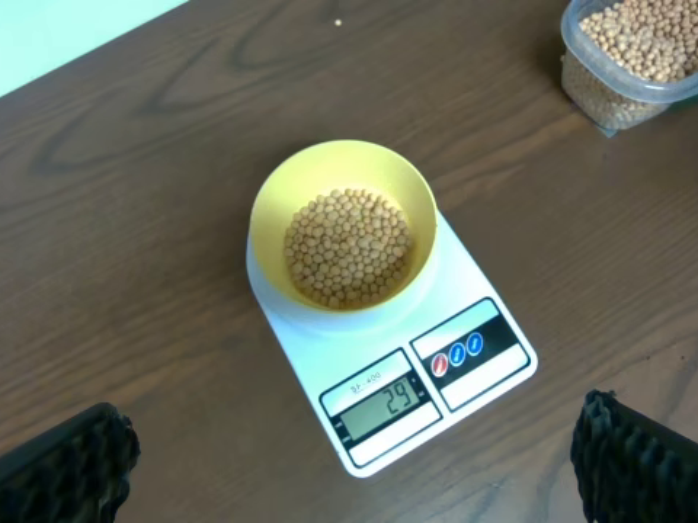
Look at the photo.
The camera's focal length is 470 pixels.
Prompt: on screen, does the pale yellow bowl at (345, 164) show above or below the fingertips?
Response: Above.

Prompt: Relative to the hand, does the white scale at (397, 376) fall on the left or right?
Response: Right.

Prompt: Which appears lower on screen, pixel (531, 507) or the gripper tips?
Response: Pixel (531, 507).

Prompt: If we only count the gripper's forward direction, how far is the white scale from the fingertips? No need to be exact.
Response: 19cm.

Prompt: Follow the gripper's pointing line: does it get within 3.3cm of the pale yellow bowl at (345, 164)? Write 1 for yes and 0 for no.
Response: 1

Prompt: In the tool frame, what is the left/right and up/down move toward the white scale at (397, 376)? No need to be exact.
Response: Right 3cm and down 14cm.

